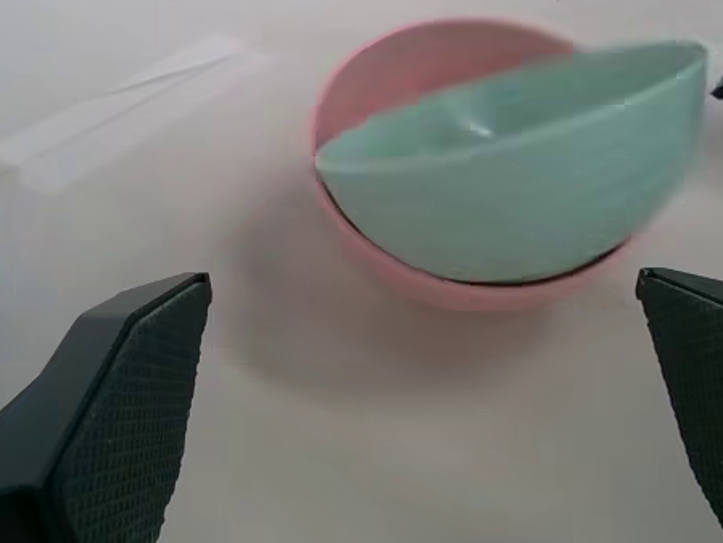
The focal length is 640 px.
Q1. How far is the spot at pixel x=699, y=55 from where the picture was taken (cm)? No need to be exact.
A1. 23 centimeters

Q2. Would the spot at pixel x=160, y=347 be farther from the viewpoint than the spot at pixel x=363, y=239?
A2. no

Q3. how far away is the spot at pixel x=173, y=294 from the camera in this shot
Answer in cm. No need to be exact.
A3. 9 centimeters

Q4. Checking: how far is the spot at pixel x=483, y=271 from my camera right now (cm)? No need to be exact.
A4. 21 centimeters

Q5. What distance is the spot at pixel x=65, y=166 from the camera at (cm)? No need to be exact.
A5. 33 centimeters

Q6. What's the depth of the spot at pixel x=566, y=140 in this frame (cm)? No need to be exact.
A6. 17 centimeters

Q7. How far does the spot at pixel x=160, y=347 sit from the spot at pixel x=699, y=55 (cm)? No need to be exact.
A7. 23 centimeters

